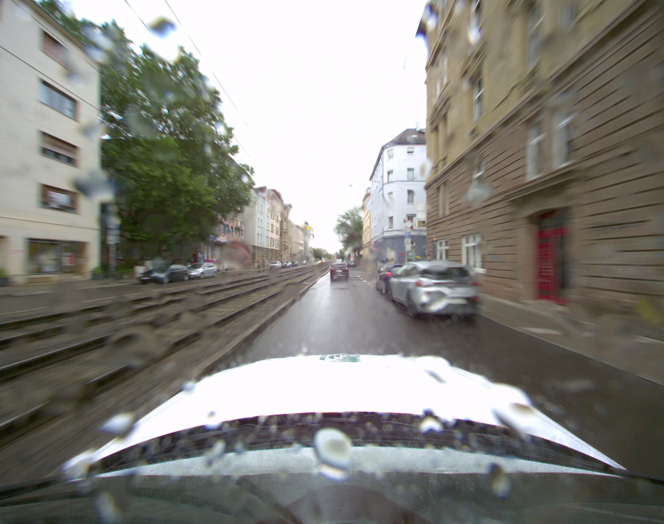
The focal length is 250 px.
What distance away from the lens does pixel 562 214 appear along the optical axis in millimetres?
6805

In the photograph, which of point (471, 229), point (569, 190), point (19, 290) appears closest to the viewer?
point (569, 190)

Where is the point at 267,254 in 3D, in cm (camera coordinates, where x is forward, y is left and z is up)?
(5650, 1581, 136)

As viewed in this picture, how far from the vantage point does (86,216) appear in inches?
717

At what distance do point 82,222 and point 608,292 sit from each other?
27620mm

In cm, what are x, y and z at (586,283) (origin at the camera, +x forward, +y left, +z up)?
(612, -616, -57)

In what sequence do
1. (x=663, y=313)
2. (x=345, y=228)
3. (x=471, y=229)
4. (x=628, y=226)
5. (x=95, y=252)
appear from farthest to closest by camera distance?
(x=345, y=228) > (x=95, y=252) > (x=471, y=229) > (x=628, y=226) > (x=663, y=313)

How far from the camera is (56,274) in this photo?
54.0 ft

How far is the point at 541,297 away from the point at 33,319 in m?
14.0

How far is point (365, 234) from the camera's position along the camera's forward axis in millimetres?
60409

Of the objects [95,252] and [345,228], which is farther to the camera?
[345,228]

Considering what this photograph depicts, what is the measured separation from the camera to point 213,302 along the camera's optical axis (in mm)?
9564

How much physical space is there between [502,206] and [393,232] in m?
24.4

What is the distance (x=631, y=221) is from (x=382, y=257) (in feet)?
100

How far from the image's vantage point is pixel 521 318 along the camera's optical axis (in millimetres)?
6433

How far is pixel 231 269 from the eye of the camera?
142 ft

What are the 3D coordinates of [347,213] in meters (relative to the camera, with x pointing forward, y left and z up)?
(73.76, -3.19, 13.88)

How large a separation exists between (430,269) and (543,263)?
4.19 metres

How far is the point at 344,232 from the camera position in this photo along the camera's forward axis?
73727 mm

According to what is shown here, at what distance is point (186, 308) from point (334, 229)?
68.9 meters

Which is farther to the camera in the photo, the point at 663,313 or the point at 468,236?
the point at 468,236

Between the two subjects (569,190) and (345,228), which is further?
(345,228)

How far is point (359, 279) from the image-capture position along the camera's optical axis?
899 inches
